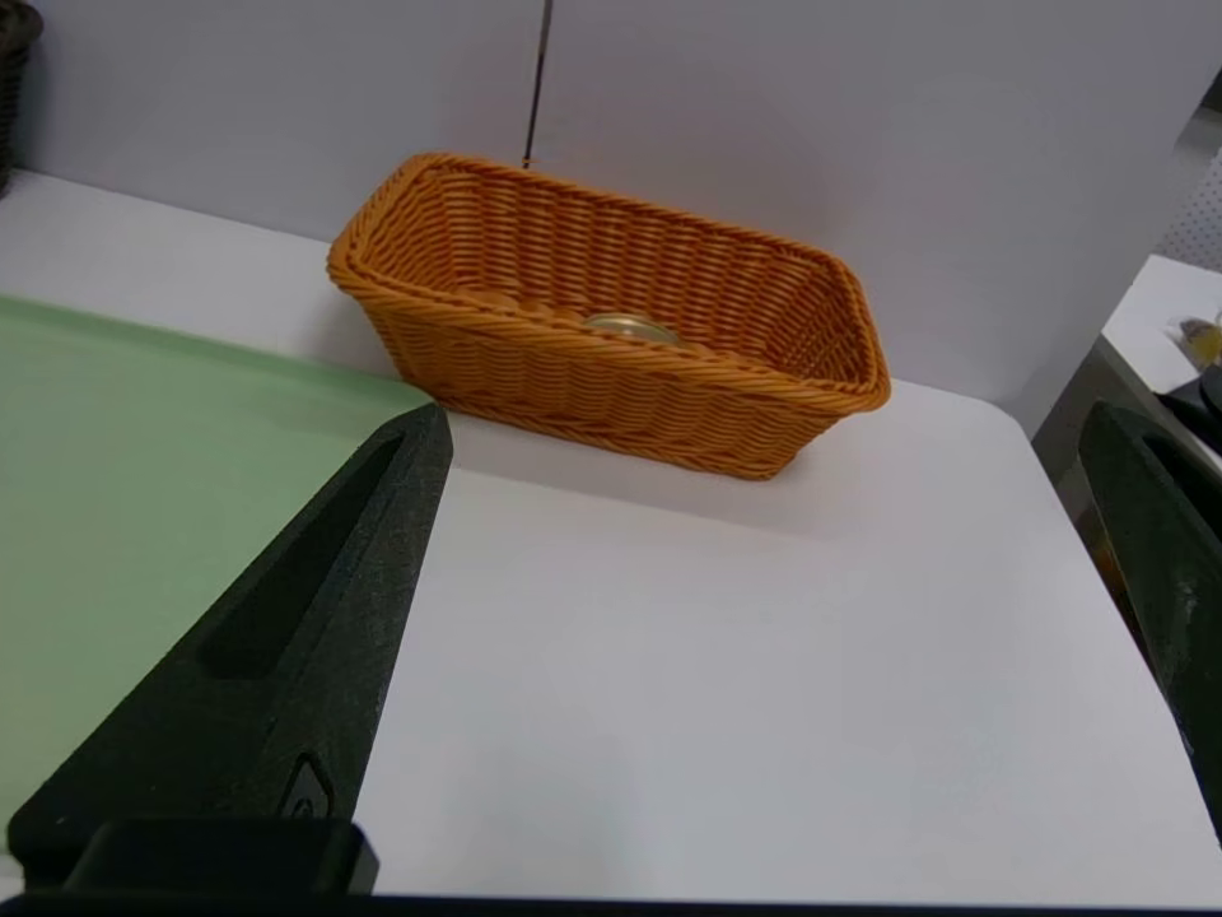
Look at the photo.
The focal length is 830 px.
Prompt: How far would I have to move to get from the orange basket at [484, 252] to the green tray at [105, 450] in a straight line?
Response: 0.255 m

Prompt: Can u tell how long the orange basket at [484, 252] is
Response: 0.288 m

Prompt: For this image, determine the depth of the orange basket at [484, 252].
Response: 0.549 m

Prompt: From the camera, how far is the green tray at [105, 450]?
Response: 0.376 m

